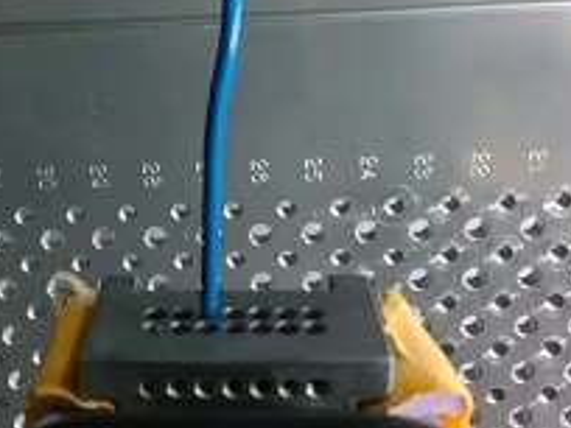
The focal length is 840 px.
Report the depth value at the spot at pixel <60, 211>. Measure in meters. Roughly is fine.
The spot at pixel <60, 211> sits 0.31 meters from the camera.
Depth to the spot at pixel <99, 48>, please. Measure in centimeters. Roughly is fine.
The depth of the spot at pixel <99, 48> is 29 centimeters.
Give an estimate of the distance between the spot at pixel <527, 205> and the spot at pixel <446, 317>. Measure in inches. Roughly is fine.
Going straight from the spot at pixel <527, 205> to the spot at pixel <446, 317> covers 2 inches.
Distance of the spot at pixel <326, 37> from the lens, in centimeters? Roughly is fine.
From where the picture was taken, the spot at pixel <326, 37> is about 30 centimeters away.
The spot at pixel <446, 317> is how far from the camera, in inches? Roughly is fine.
In this image, the depth of the spot at pixel <446, 317> is roughly 13 inches.
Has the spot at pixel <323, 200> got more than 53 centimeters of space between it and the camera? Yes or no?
No
